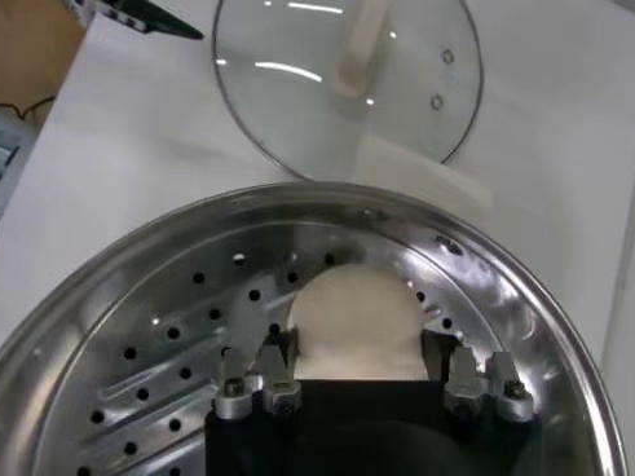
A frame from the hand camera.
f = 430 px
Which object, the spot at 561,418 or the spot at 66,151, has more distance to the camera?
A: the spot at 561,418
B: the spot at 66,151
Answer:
B
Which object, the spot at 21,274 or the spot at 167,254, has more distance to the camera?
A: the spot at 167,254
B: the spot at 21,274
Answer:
B
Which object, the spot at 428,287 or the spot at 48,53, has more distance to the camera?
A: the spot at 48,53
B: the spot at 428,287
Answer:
A
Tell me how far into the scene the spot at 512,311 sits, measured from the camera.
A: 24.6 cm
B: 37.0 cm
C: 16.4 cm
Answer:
A
